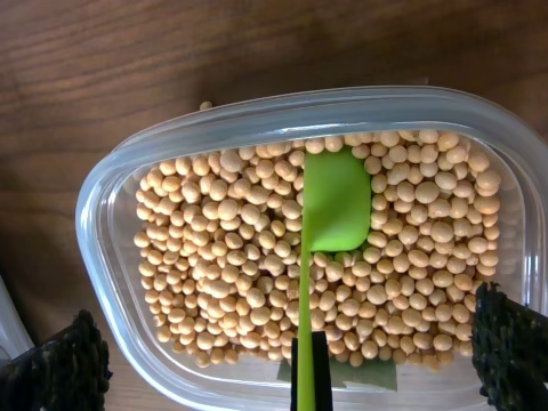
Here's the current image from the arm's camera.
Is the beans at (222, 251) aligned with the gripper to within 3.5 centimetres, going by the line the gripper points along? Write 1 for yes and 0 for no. 1
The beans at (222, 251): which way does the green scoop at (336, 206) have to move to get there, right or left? left
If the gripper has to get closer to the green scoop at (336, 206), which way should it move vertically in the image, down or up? up
